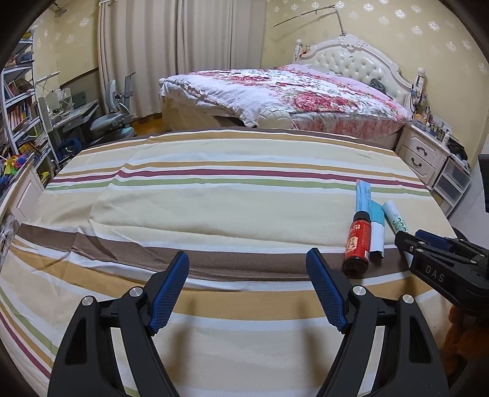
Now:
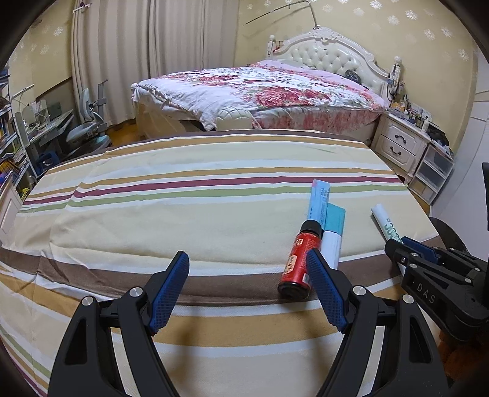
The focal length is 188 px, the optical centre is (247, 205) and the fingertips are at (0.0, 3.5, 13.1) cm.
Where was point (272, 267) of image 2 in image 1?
[333, 248]
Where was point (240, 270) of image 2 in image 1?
[304, 249]
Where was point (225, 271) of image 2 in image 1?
[292, 250]
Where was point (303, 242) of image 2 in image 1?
[360, 227]
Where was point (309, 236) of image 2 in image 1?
[364, 223]
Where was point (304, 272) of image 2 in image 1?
[364, 250]
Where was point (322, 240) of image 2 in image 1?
[371, 228]
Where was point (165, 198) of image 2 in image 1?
[228, 184]
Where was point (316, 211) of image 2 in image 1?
[363, 205]
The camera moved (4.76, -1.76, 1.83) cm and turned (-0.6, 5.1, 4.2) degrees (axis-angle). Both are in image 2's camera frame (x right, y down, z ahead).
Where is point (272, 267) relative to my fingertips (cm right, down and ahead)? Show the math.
Match in image 1: (333, 248)
Lens distortion: too large to triangulate
Depth ≈ 14.7 cm
Right of the camera ≈ 2.1 cm
Down from the camera ≈ 5.1 cm
Offset = (right, down, depth) - fingertips = (2.1, 5.1, 14.7) - (0.0, 3.5, 13.1) = (2.1, 1.6, 1.6) cm
Is that point where the fingertips would close? no
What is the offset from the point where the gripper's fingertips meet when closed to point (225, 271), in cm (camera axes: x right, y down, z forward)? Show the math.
Match in image 1: (292, 250)
Lens distortion: too large to triangulate
Depth ≈ 14.3 cm
Right of the camera ≈ -1.7 cm
Down from the camera ≈ 5.3 cm
Offset = (right, down, depth) - fingertips = (-1.7, 5.3, 14.3) - (0.0, 3.5, 13.1) = (-1.7, 1.8, 1.2) cm
Is that point where the fingertips would close? no
